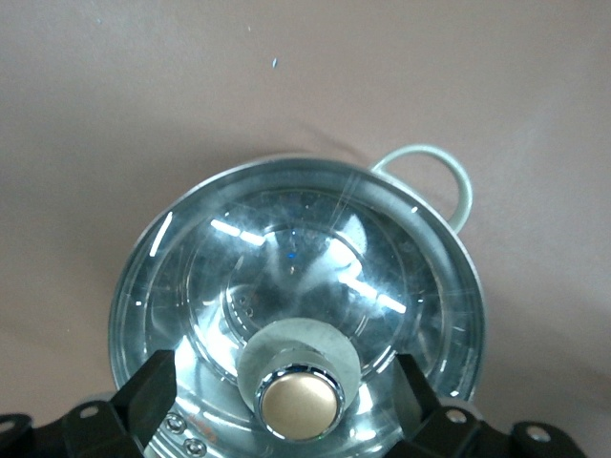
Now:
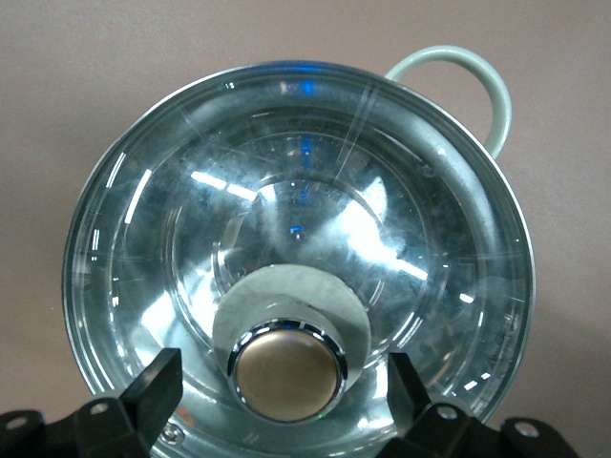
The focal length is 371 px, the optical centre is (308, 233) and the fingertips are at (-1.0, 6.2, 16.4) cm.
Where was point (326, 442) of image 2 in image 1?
[323, 453]
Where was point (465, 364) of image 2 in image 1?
[437, 383]
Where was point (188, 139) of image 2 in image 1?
[216, 207]
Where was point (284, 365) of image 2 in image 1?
[298, 398]
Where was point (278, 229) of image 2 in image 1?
[280, 270]
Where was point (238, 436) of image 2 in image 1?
[255, 451]
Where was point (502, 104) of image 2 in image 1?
[466, 191]
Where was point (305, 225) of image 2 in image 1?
[303, 267]
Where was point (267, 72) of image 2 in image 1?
[279, 163]
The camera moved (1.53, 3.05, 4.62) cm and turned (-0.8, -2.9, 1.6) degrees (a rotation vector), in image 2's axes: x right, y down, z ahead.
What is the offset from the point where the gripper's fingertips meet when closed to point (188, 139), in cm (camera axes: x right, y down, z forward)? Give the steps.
Match in image 1: (216, 207)
Lens distortion: small
With the camera's turn undone = (216, 207) rotated by (0.8, 2.9, -1.6) degrees = (235, 204)
Shift in y = 204 − 139 = 65 px
Pixels from centre = 204 − 233 = -29 px
Depth = (focal length × move down − pixels from centre × move ahead) ÷ shift = (371 × 3.05 − (-29) × 4.62) ÷ 65 = (1131.55 − (-133.98)) ÷ 65 = 1265.53 ÷ 65 = 19.5 cm
Right of the camera = (x − centre x) × depth ÷ focal length = (188 − 308) × 19.5 ÷ 371 = -6.3 cm
Down from the camera = (y − centre y) × depth ÷ focal length = (139 − 233) × 19.5 ÷ 371 = -4.9 cm
From the fingertips = (right, down, depth) − fingertips = (-6.3, -4.9, 19.5) − (-1.0, 6.2, 16.4) = (-5.3, -11.1, 3.1) cm
If I closed now, would that point be between the fingertips? no
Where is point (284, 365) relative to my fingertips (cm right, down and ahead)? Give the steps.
Match in image 1: (298, 398)
Lens distortion: small
With the camera's turn undone = (298, 398) rotated by (0.8, 2.9, -1.6) degrees = (321, 392)
Shift in x = 321 − 284 = 37 px
Pixels from centre = 321 − 308 = 13 px
Depth = (focal length × move right − pixels from centre × move ahead) ÷ shift = (371 × 1.53 − 13 × 4.62) ÷ 37 = (567.63 − 60.06) ÷ 37 = 507.57 ÷ 37 = 13.7 cm
Right of the camera = (x − centre x) × depth ÷ focal length = (284 − 308) × 13.7 ÷ 371 = -0.9 cm
Down from the camera = (y − centre y) × depth ÷ focal length = (365 − 233) × 13.7 ÷ 371 = 4.9 cm
From the fingertips = (right, down, depth) − fingertips = (-0.9, 4.9, 13.7) − (-1.0, 6.2, 16.4) = (0.1, -1.3, -2.7) cm
If I closed now, would that point be between the fingertips? maybe
